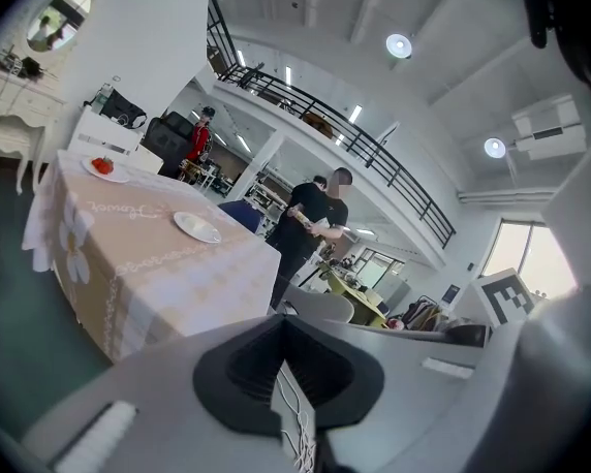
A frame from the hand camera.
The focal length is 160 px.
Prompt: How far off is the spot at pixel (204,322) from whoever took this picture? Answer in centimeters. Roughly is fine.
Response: 17 cm

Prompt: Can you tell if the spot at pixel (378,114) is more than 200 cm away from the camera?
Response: Yes

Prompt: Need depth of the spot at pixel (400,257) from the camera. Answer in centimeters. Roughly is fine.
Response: 443 cm

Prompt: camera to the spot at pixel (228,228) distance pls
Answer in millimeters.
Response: 587 mm

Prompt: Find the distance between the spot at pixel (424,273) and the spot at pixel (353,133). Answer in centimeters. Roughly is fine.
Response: 412 cm

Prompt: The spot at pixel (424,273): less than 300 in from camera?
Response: Yes

